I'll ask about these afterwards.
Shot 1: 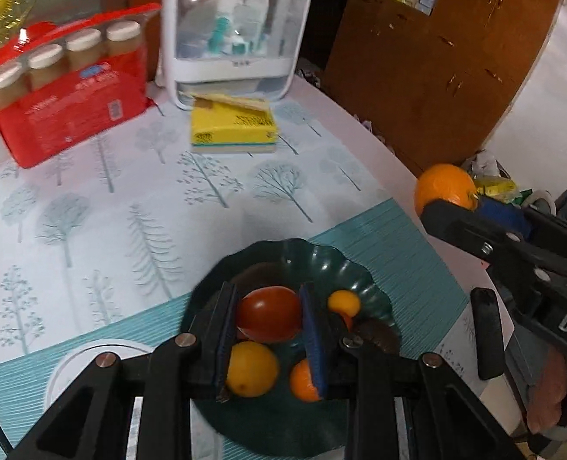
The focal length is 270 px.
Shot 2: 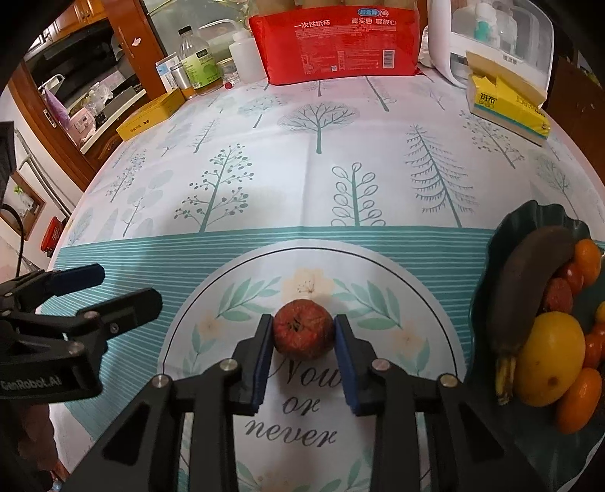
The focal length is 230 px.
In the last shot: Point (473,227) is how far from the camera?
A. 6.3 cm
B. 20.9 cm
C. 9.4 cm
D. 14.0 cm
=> D. 14.0 cm
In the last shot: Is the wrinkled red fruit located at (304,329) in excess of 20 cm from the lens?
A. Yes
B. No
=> B. No
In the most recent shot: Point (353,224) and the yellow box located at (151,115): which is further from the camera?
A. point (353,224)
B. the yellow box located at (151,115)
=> B. the yellow box located at (151,115)
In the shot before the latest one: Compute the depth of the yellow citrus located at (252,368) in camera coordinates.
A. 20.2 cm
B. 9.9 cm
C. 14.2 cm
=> A. 20.2 cm
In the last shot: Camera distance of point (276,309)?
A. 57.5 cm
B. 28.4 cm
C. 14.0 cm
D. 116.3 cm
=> C. 14.0 cm
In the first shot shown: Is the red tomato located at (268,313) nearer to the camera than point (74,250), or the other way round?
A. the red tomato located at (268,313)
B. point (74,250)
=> A. the red tomato located at (268,313)
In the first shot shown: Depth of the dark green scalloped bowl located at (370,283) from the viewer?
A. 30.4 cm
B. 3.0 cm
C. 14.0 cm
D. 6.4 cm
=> A. 30.4 cm
